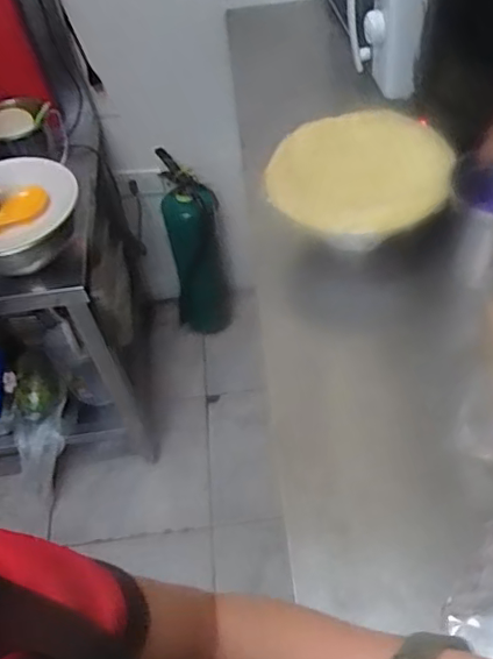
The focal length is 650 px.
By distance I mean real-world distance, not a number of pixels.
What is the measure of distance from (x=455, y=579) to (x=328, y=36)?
94.6 cm

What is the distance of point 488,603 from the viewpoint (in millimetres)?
569

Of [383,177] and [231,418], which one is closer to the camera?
[383,177]

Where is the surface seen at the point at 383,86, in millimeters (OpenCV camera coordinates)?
(238, -410, 1172)

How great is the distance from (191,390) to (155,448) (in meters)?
0.22

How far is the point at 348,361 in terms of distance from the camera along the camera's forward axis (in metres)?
0.80

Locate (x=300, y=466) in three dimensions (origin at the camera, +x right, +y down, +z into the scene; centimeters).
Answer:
(5.9, 14.8, 69.3)

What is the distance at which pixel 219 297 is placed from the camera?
1.81 m

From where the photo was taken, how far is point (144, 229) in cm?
175.2

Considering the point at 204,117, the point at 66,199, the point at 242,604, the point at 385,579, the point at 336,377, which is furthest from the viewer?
the point at 204,117

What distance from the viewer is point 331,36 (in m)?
1.18

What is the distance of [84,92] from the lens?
4.998ft

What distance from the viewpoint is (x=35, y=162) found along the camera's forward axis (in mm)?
1251

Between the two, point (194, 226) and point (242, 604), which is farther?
point (194, 226)

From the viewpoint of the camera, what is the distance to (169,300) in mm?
1846

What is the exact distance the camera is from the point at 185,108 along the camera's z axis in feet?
4.83

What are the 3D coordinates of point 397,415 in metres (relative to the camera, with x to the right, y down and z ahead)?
(0.175, 0.099, 0.738)

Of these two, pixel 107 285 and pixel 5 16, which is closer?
pixel 5 16

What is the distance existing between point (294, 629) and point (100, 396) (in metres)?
1.18

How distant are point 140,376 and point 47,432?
0.29m

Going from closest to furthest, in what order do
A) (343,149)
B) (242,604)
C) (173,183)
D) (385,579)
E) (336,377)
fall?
(242,604) → (385,579) → (336,377) → (343,149) → (173,183)

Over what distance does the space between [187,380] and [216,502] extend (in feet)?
1.19

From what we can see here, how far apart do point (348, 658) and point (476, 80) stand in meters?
0.83
